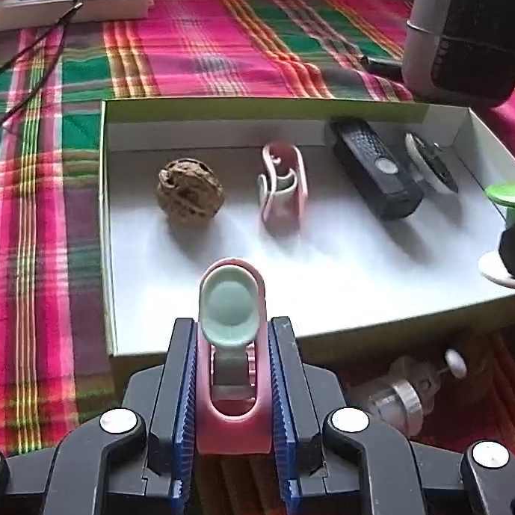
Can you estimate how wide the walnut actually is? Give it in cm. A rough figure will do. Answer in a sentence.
The walnut is roughly 3cm across.
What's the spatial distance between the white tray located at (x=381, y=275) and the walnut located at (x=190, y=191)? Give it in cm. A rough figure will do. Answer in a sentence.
The actual distance between the white tray and the walnut is close to 10cm.
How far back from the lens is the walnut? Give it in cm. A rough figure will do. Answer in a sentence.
In this image, the depth of the walnut is roughly 21cm.
